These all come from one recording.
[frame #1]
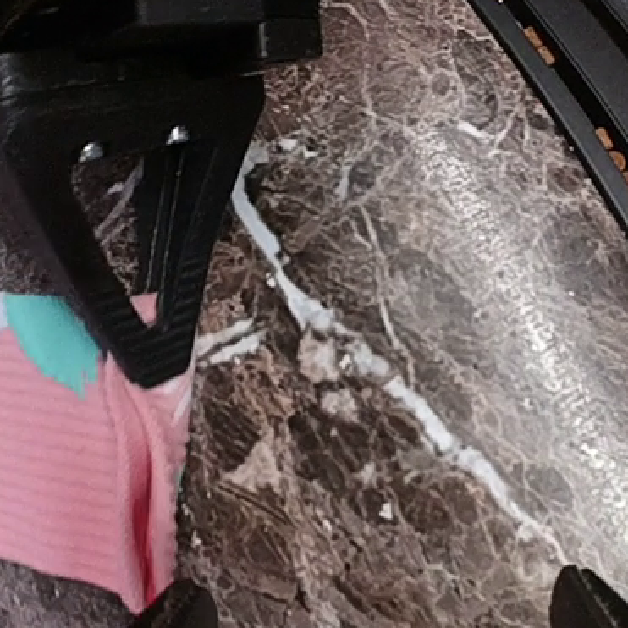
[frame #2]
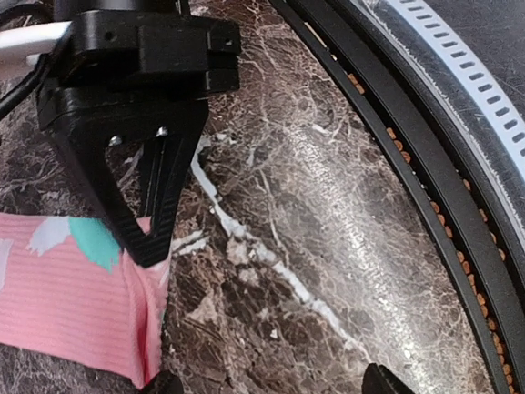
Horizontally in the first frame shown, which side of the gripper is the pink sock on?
left
